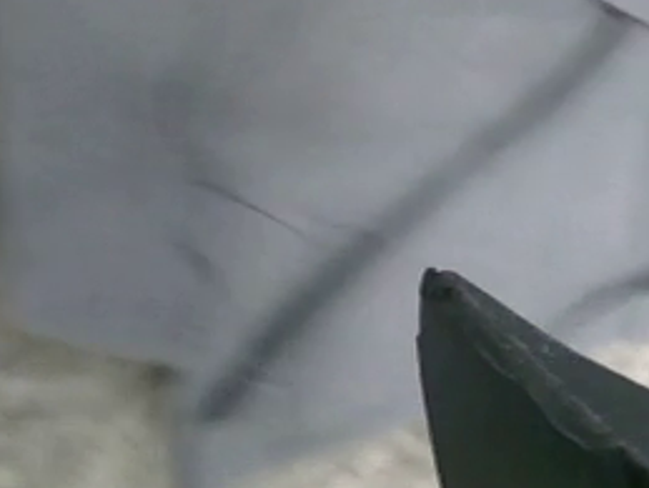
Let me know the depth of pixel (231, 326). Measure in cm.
Somewhere near 27.1 cm.
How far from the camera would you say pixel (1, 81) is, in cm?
Estimated at 21.4 cm.
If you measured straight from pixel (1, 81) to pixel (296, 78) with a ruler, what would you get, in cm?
7.2 cm or so.
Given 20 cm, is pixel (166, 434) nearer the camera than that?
no
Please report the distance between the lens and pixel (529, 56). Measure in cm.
Somewhere near 28.4 cm.
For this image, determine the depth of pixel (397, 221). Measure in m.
It's 0.284 m away.
